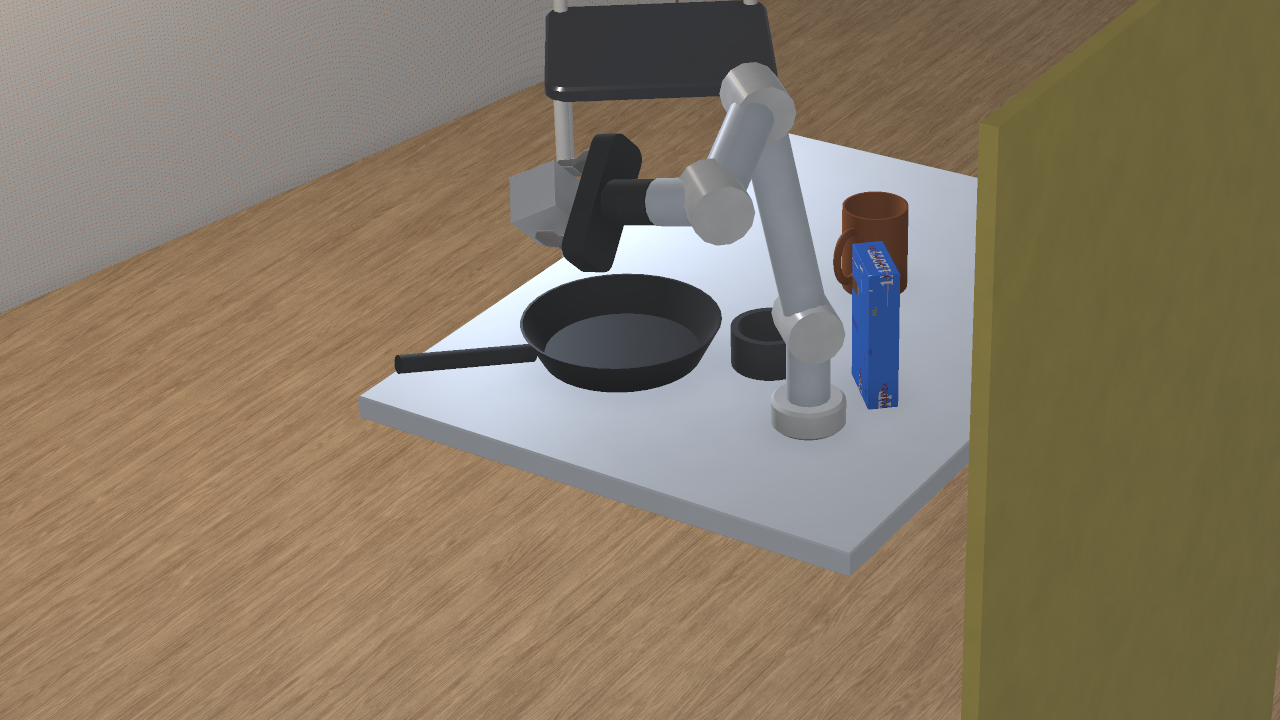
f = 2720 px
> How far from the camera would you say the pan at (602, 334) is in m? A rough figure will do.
about 3.3 metres
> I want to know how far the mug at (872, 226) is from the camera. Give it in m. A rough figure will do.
about 3.3 metres
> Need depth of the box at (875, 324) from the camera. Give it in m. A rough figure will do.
about 3.1 metres
